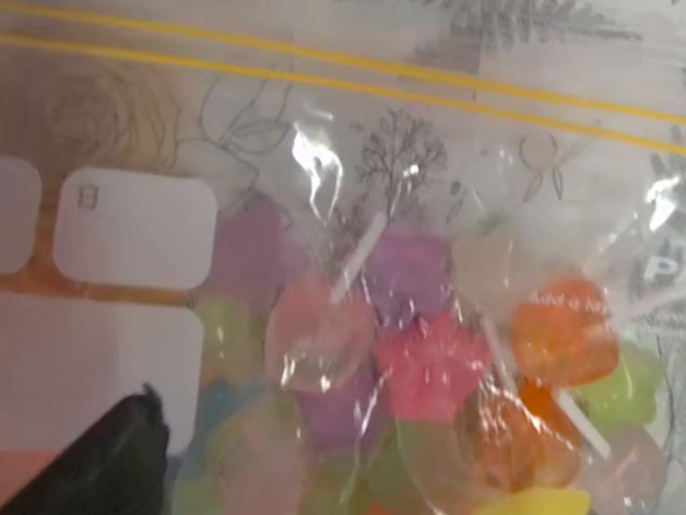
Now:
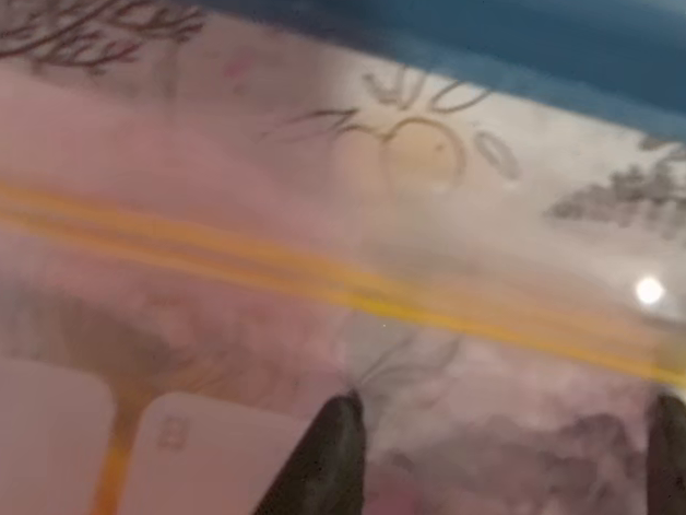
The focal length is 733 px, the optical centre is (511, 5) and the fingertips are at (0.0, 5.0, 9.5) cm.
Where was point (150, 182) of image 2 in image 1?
[56, 9]
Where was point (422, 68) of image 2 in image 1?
out of view
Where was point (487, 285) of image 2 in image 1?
[300, 50]
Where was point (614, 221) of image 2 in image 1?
out of view
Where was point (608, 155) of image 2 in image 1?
out of view
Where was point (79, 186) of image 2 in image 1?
[0, 20]
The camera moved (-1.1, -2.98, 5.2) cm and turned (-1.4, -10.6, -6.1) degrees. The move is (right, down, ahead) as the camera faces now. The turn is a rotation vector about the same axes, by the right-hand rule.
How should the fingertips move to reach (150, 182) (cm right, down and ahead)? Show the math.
In image 1: (56, 9)
Lens distortion: small
With the camera's turn undone = (56, 9) rotated by (1.4, 10.6, 6.1) degrees = (229, -46)
Shift in y = -46 - 182 = -228 px
Pixels from centre = -46 - 5 = -51 px
Depth = (focal length * move down - pixels from centre * move ahead) / shift = (733 * (-2.98) - (-51) * 5.2) / (-228) = (-2184.34 - (-265.2)) / (-228) = -1919.14 / (-228) = 8.4 cm
Right of the camera = (x - centre x) * depth / focal length = (150 - 511) * 8.4 / 733 = -4.1 cm
Down from the camera = (y - centre y) * depth / focal length = (182 - 5) * 8.4 / 733 = 2.0 cm
Offset = (right, down, depth) - fingertips = (-4.1, 2.0, 8.4) - (0.0, 5.0, 9.5) = (-4.1, -3.0, -1.1) cm
Between the fingers? no
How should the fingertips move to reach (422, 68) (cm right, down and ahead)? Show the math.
In image 1: out of view, so can't triangulate
Depth ≈ 7.9 cm
Right of the camera = (x - centre x) * depth / focal length = (422 - 511) * 7.9 / 733 = -1.0 cm
Down from the camera = (y - centre y) * depth / focal length = (68 - 5) * 7.9 / 733 = 0.7 cm
Offset = (right, down, depth) - fingertips = (-1.0, 0.7, 7.9) - (0.0, 5.0, 9.5) = (-1.0, -4.3, -1.6) cm
Between the fingers? no
